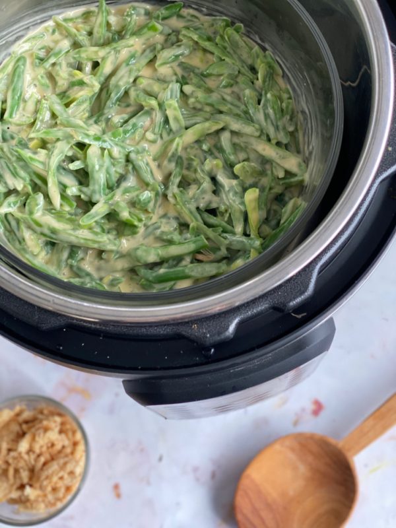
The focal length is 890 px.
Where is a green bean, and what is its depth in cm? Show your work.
Pixel: (68, 233)
Endpoints: (16, 216), (118, 246)
Size in pixels = sqrt((118 - 16)**2 + (246 - 216)**2) = 106 px
Actual size ~ 5.7 cm
Distance = focal length * actual size / size in pixels = 890 * 5.7 / 106 = 47.9 cm
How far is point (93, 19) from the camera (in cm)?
55.2
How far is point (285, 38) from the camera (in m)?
0.536
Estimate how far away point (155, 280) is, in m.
0.471
